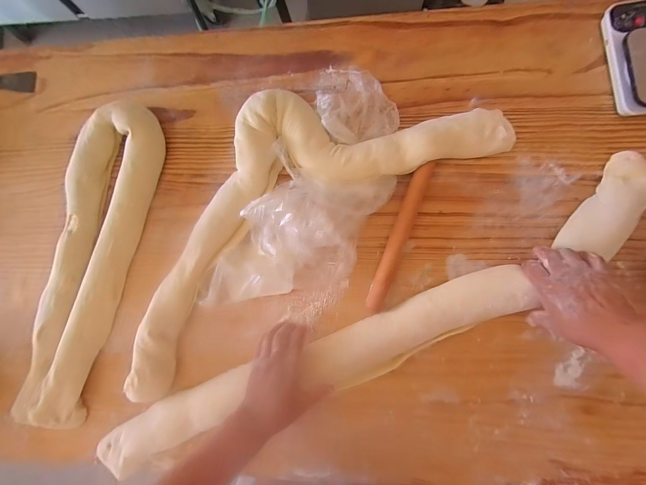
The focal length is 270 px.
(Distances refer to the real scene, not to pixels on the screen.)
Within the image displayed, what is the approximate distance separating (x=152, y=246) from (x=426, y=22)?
632mm

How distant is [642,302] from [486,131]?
34.5 centimetres

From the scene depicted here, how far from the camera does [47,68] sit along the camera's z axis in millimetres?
548

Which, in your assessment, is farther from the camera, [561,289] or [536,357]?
[536,357]

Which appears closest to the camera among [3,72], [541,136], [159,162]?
[541,136]

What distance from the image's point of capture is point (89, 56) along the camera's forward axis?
1.691ft

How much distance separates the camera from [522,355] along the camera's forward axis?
0.42 meters

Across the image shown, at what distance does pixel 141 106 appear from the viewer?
1.545 feet

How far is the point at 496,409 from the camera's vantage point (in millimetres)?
419

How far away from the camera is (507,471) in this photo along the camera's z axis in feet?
1.32

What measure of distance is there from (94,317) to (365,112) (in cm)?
58.4

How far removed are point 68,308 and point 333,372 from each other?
1.631ft

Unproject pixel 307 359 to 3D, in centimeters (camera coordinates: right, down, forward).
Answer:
(-2.2, 16.6, 38.6)

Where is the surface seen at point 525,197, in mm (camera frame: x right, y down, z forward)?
(331, -74, 444)

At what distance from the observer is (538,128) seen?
1.475 feet

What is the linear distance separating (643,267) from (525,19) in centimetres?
43.6

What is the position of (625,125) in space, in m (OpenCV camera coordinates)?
(0.478, -0.185, 0.431)

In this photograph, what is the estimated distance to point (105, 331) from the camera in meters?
0.49

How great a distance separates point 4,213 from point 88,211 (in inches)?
9.67

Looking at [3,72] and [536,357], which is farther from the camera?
[3,72]

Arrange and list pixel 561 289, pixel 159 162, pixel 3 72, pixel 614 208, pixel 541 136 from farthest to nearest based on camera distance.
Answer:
pixel 3 72
pixel 159 162
pixel 541 136
pixel 614 208
pixel 561 289

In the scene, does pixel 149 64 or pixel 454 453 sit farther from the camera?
pixel 149 64

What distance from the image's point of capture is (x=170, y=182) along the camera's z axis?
491 mm
